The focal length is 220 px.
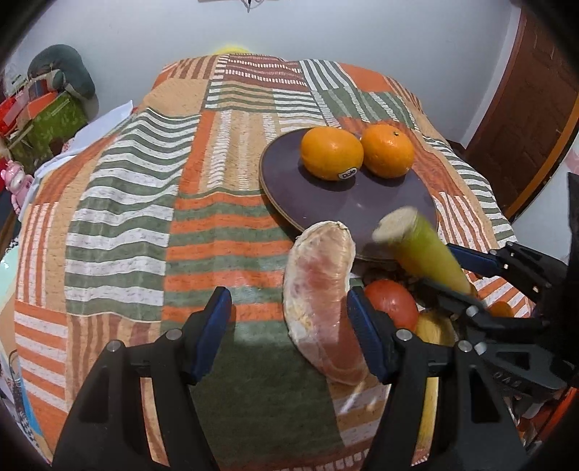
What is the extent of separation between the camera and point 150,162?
20.1 cm

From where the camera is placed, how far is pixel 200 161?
0.21 m

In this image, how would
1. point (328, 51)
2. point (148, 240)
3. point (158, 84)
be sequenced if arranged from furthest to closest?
1. point (328, 51)
2. point (158, 84)
3. point (148, 240)

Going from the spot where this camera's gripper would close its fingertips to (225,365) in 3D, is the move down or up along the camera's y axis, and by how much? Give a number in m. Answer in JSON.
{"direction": "down", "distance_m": 0.048}

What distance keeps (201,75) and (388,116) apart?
0.36 m

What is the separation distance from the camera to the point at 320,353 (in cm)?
12.0

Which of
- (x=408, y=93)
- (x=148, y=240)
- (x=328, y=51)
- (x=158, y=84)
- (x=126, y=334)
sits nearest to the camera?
(x=126, y=334)

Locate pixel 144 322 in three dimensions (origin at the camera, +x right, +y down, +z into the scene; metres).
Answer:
(-0.100, 0.061, 0.119)

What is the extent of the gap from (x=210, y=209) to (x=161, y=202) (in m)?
0.05

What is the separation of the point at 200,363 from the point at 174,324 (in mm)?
81

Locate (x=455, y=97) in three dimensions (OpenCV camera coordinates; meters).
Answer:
(1.357, -1.117, 1.185)

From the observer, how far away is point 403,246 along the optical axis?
4.96 inches

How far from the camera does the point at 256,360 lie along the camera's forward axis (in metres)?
0.12

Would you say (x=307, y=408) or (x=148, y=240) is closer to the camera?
(x=307, y=408)

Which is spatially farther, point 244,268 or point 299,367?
point 244,268

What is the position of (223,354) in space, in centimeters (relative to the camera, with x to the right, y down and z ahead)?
(-4.3, 7.7, 12.2)

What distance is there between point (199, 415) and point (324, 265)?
0.12 m

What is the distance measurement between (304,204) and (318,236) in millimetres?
62

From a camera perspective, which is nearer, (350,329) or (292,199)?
(350,329)

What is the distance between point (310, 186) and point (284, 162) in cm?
3.5

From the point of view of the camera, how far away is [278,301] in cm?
14.9

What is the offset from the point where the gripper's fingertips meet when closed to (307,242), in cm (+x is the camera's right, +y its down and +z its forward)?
(1.1, -2.9, 0.9)

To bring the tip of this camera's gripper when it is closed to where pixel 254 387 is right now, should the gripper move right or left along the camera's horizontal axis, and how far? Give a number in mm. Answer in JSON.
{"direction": "left", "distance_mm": 22}

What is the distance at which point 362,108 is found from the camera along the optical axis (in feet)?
1.16

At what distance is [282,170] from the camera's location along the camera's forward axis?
20.8 cm

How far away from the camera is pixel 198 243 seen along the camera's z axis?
0.16 meters

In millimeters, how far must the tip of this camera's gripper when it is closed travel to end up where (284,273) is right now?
18
